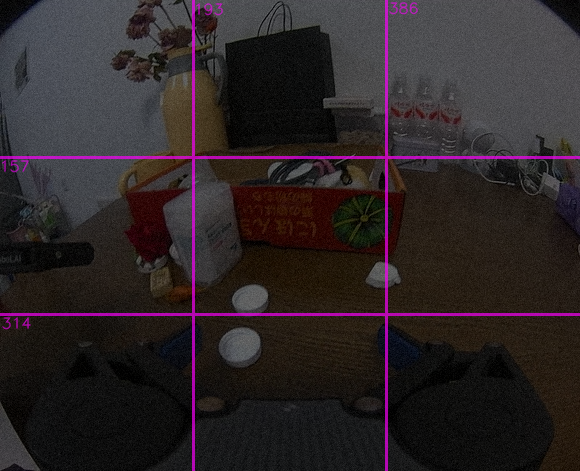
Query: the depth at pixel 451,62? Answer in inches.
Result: 17.1 inches
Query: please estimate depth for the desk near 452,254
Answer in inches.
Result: 10.4 inches
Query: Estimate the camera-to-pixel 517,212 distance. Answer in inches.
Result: 13.5 inches
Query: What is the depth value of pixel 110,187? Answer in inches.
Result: 41.8 inches
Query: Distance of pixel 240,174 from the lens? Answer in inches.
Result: 19.3 inches
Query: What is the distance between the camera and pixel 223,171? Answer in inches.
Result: 19.4 inches
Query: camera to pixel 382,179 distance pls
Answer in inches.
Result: 13.8 inches
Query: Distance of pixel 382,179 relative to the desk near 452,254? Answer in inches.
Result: 5.8 inches
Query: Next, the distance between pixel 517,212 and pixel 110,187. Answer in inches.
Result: 58.7 inches
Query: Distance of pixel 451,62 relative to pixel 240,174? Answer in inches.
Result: 23.2 inches
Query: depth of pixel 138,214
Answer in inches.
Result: 12.0 inches
